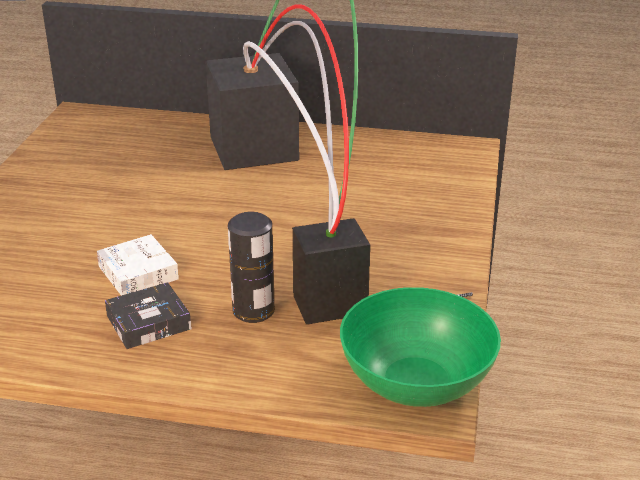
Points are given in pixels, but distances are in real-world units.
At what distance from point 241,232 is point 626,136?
2.18 m

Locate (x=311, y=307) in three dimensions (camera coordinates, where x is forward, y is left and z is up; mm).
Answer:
(1205, 10, -82)

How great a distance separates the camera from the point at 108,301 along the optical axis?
1217 mm

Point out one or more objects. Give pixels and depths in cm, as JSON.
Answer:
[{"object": "bowl", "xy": [419, 345], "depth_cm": 117.1}, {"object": "can", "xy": [251, 266], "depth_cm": 117.2}]

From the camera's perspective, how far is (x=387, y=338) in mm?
1168

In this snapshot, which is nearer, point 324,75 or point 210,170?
point 324,75

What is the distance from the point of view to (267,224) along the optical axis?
3.817 ft

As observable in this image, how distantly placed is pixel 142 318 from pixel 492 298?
1.30 m

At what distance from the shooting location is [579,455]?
1898 millimetres

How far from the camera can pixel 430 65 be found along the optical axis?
1.60 m

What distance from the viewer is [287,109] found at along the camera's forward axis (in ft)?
5.01

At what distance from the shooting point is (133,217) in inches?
56.46

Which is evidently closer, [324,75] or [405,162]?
[324,75]

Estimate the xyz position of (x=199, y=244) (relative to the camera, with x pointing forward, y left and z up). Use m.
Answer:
(1.374, 0.168, -0.006)

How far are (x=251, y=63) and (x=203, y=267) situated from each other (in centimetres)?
40.0

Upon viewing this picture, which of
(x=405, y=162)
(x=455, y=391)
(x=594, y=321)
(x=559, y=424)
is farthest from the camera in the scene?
(x=594, y=321)

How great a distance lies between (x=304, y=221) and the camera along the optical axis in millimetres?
1426

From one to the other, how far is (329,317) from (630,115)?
2243 millimetres
